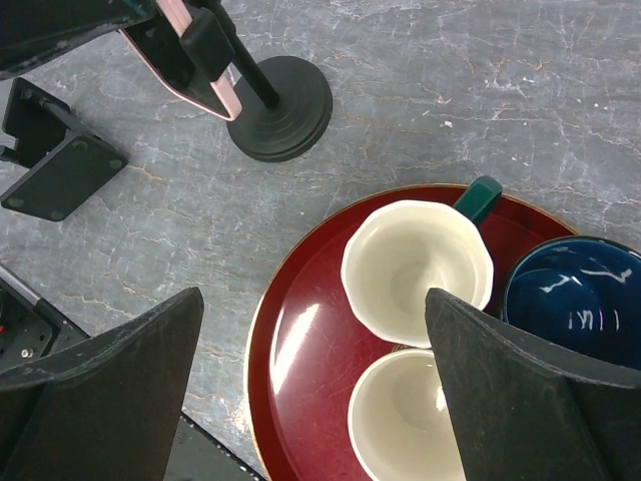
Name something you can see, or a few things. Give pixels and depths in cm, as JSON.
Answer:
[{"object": "glossy red round tray", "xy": [301, 342], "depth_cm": 34.4}]

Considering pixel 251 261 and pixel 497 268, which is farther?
pixel 251 261

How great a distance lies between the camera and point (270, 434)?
1.067ft

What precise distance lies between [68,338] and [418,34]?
478 millimetres

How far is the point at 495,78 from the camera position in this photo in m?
0.348

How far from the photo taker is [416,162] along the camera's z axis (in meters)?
0.353

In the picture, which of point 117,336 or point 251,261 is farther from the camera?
point 251,261

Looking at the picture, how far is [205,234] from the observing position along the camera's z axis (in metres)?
0.398

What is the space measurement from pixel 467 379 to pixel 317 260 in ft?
0.814

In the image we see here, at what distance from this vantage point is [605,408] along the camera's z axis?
2.22 inches

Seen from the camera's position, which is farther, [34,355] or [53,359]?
[34,355]

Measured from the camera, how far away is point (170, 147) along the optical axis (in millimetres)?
433

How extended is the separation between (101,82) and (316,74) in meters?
0.288

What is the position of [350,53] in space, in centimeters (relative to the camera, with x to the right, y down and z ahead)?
(3.2, -19.0, 39.5)

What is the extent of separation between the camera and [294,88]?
385mm

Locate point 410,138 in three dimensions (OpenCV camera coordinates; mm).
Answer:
(84, -94, 359)

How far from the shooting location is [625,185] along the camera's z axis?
0.303 metres

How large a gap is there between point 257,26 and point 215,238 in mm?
243
